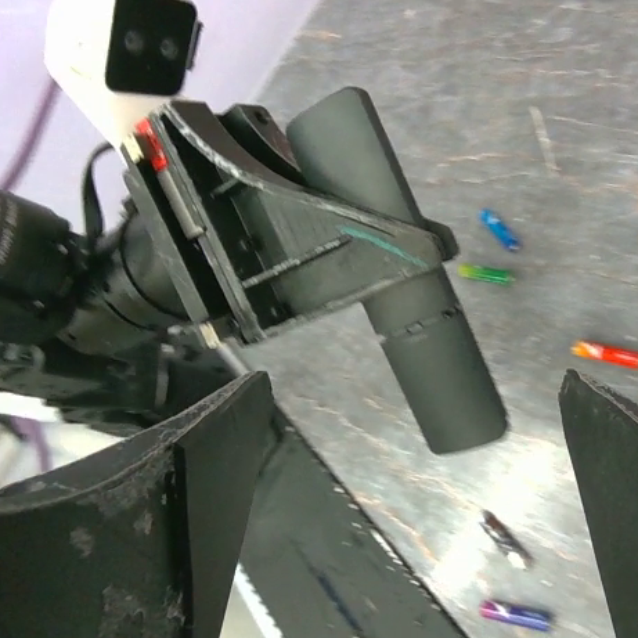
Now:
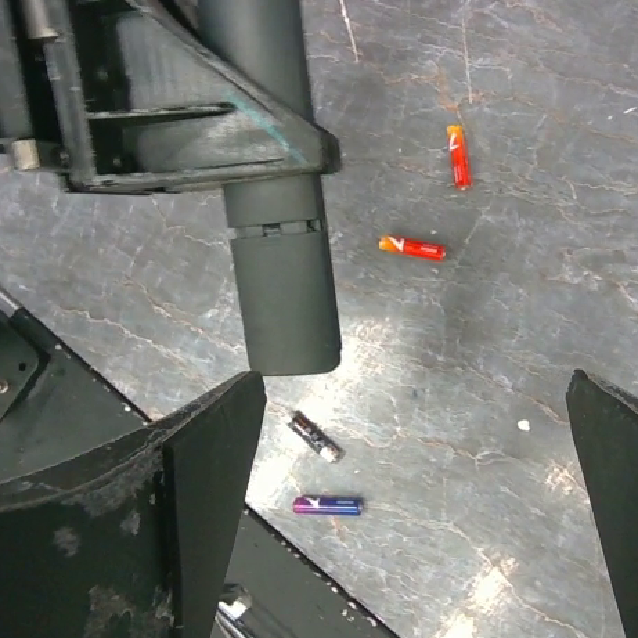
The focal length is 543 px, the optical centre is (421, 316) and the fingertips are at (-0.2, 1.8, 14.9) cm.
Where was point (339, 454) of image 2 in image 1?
[530, 562]
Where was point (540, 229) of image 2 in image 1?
out of view
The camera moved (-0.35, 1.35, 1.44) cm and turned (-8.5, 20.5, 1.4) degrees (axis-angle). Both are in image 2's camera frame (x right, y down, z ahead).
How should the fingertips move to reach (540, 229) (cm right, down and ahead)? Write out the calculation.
In image 1: out of view, so can't triangulate
Depth ≈ 34.5 cm
Right of the camera = (x − centre x) × depth / focal length = (540 − 421) × 34.5 / 543 = 7.6 cm
Down from the camera = (y − centre y) × depth / focal length = (229 − 316) × 34.5 / 543 = -5.5 cm
Offset = (right, down, depth) − fingertips = (7.6, -5.5, 34.5) − (-0.2, 1.8, 14.9) = (7.8, -7.3, 19.6) cm
Between the fingers? no
